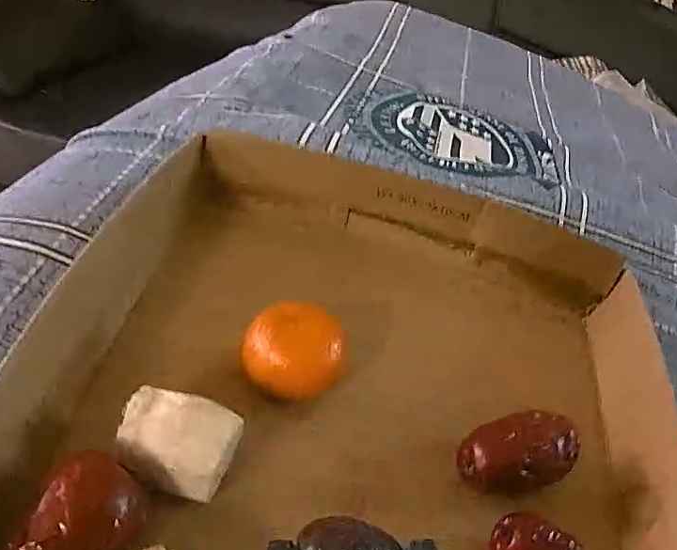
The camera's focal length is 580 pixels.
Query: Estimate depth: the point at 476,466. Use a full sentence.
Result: The range from the camera to the point at 476,466 is 16.3 cm.
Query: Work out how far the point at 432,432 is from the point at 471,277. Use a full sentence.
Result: The distance separating the point at 432,432 and the point at 471,277 is roughly 9.2 cm.
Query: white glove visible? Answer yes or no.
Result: No
